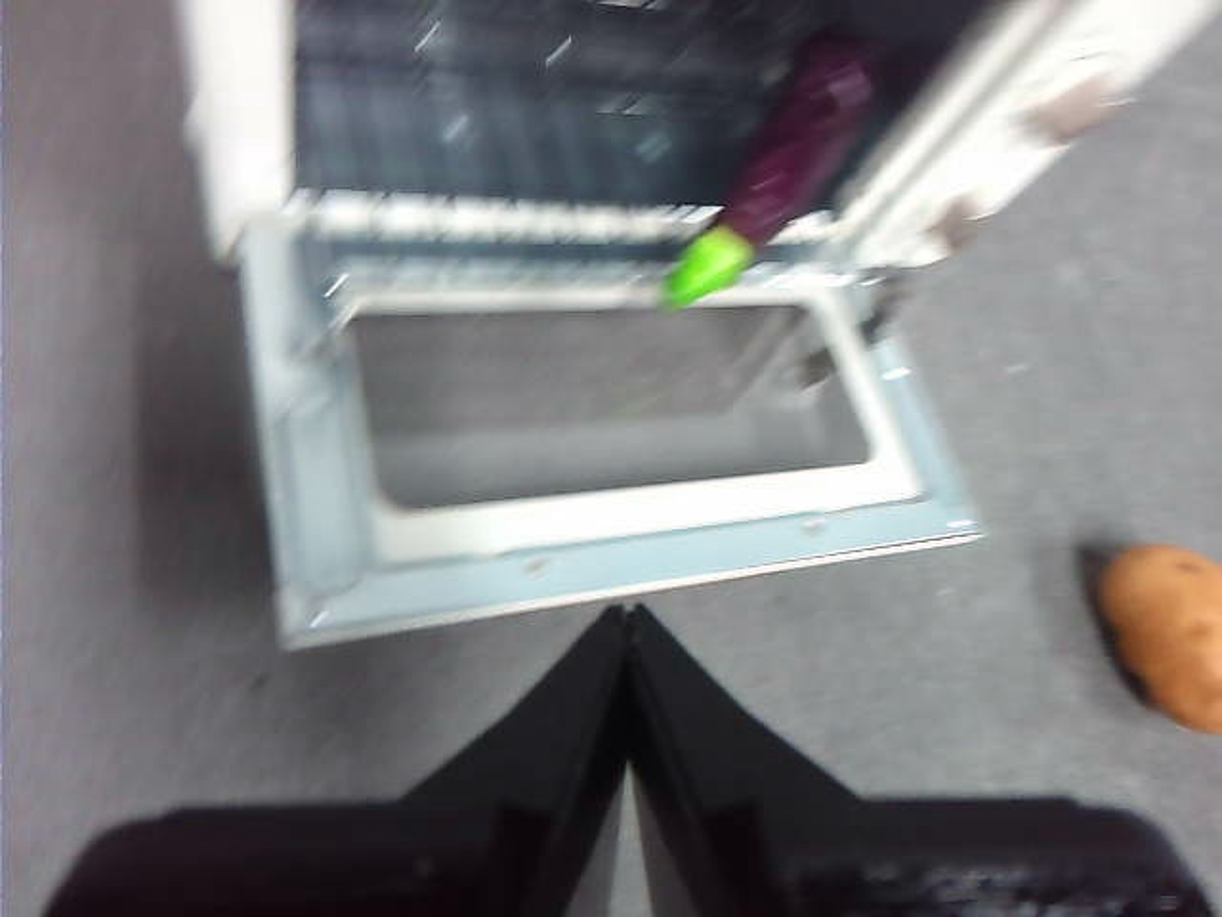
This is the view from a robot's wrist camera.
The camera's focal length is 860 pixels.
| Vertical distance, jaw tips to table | 22.5 cm |
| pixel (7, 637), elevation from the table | 0.0 cm |
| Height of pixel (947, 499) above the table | 4.6 cm |
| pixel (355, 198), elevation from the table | 6.5 cm |
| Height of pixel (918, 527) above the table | 4.5 cm |
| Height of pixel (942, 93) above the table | 13.8 cm |
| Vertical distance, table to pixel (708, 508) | 4.5 cm |
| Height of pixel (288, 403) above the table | 4.7 cm |
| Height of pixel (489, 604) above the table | 4.8 cm |
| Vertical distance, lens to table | 34.2 cm |
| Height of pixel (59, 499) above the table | 0.0 cm |
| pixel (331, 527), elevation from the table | 4.9 cm |
